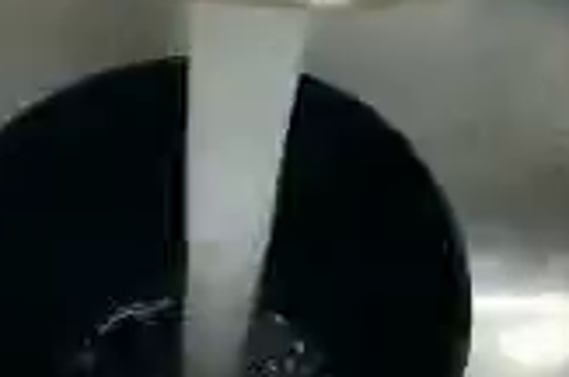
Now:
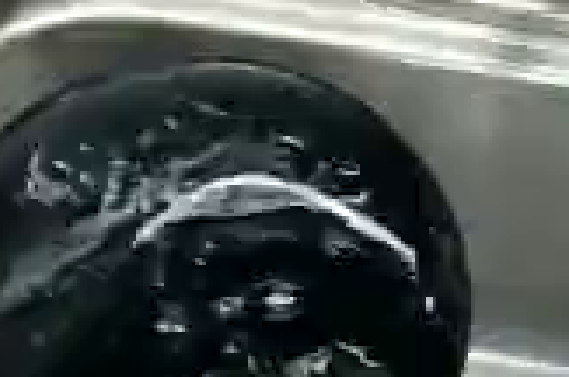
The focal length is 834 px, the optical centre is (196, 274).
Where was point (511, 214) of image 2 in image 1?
hidden
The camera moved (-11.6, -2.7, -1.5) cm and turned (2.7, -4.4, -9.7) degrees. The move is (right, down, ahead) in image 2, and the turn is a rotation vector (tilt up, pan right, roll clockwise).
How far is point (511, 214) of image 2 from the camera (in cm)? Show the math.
Same point in image 1: hidden, so can't triangulate
Estimated depth: about 37.5 cm
